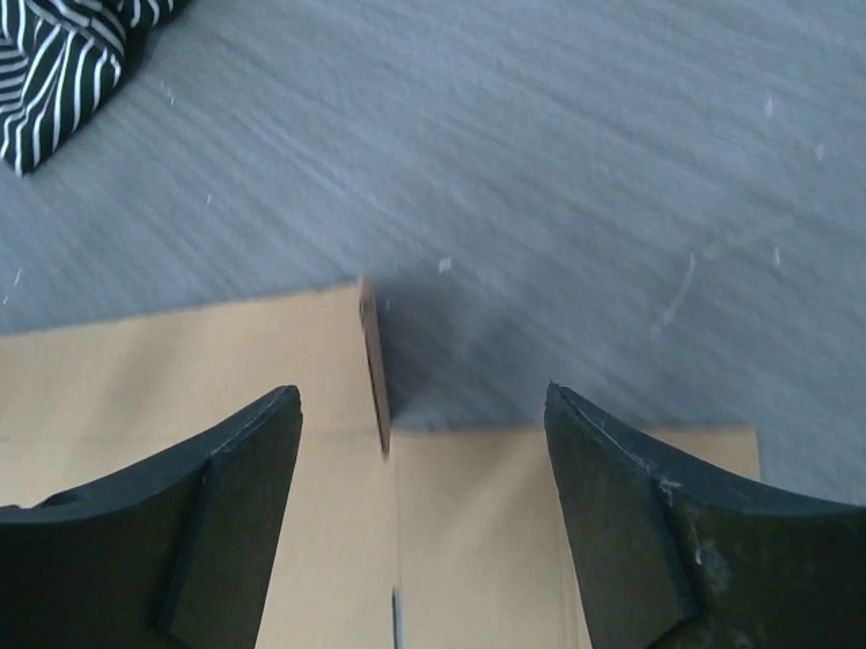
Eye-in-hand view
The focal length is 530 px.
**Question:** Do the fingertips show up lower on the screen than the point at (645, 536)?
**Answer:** No.

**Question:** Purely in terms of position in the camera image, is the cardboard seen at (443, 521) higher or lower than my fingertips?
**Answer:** Lower.

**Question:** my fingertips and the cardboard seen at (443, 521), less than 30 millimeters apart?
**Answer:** No.

